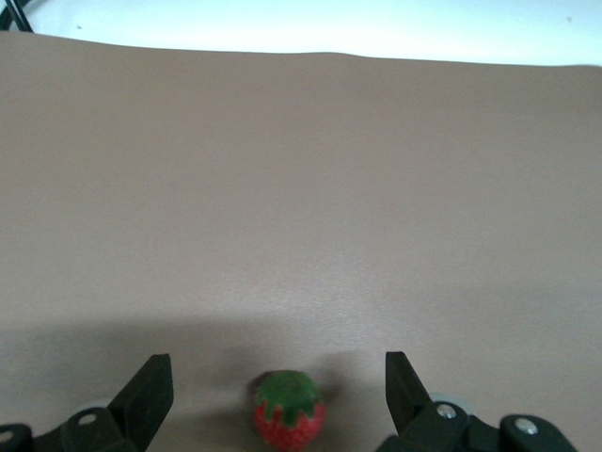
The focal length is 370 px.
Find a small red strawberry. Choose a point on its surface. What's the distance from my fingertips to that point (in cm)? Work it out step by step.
Where the fingertips would meet: at (279, 360), depth ≈ 16.4 cm
Small red strawberry: at (289, 413), depth ≈ 15.3 cm
Forward = object depth − fingertip depth = 15.3 − 16.4 = -1.1 cm
Right of the fingertips ≈ 0.5 cm
Down from the fingertips ≈ 1.9 cm
Total distance = √(forward² + right² + down²) = √((-1.1)² + 0.5² + 1.9²) = 2.3 cm
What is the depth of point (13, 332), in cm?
16.7
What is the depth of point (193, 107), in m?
0.213
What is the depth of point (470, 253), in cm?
21.3
